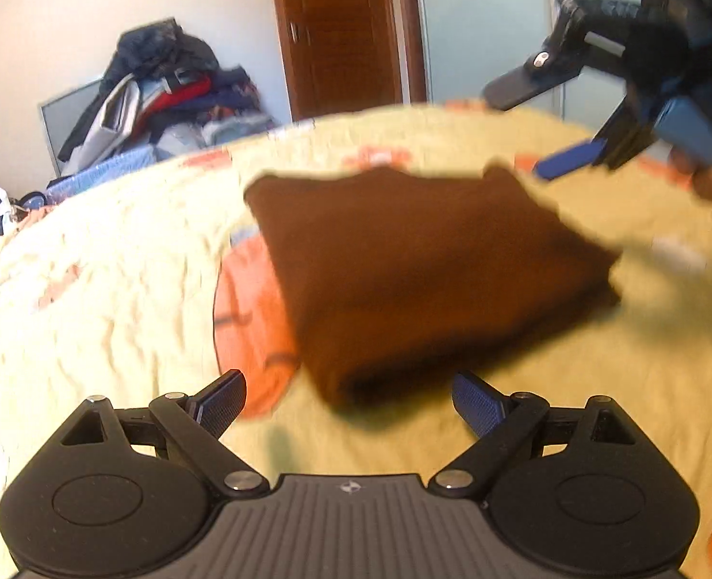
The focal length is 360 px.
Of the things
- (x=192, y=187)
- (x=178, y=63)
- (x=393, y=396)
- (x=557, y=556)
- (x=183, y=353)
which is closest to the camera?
(x=557, y=556)

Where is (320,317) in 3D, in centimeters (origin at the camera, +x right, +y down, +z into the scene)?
(-1.8, 1.4, 18.2)

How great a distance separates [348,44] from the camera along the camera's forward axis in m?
2.194

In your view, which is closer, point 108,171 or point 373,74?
point 108,171

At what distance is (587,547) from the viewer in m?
0.036

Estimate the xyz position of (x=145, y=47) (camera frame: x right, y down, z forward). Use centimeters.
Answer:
(-117.7, -136.5, 141.2)

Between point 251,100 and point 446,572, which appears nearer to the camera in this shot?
point 446,572

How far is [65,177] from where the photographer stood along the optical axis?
1397 mm

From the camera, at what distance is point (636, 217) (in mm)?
281

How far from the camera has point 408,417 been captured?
0.532 ft

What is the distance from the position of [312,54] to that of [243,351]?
8.463 ft

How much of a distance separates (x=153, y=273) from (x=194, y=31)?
2.365 meters

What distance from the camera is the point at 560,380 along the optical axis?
0.534 feet

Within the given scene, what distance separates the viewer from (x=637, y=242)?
24.7 cm

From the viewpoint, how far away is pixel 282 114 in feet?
7.579

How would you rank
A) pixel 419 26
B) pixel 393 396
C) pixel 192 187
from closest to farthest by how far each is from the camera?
1. pixel 393 396
2. pixel 192 187
3. pixel 419 26

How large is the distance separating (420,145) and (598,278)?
14.72 inches

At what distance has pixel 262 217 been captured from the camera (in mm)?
288

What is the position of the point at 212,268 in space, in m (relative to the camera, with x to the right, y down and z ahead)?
(-0.120, -0.017, 0.284)

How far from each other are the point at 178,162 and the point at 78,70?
2.072 m

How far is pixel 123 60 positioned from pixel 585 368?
226.8 centimetres

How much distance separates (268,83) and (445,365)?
253.8 centimetres
